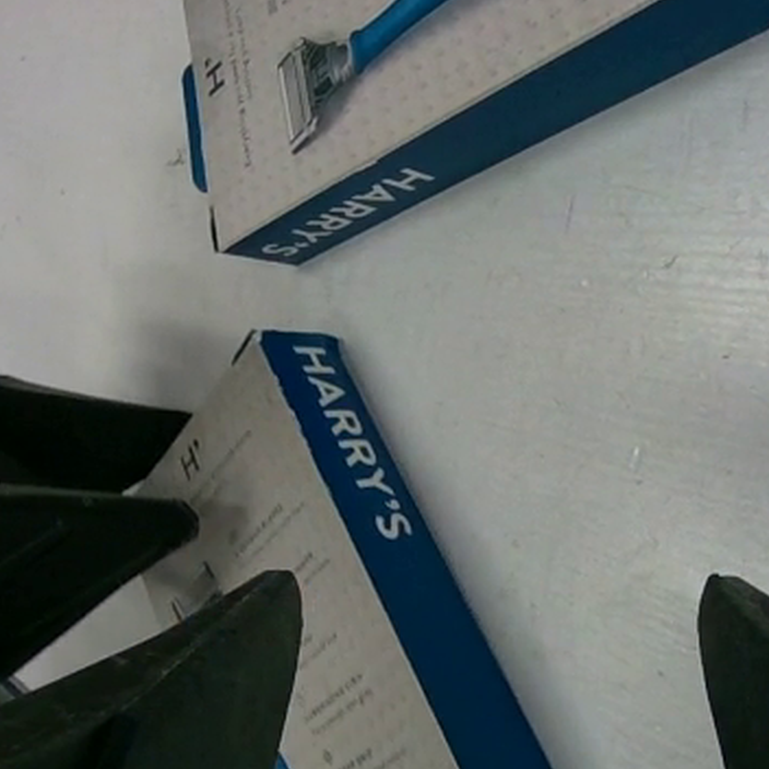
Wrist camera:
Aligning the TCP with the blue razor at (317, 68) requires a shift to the left.
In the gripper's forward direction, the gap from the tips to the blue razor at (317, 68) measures 17.0 cm.
